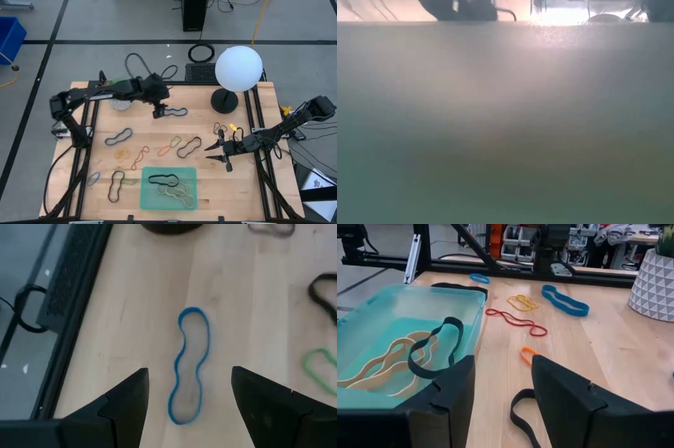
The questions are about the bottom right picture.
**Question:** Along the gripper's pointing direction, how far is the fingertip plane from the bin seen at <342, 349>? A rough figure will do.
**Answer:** 18 cm.

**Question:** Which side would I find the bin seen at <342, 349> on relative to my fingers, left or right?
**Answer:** Left.

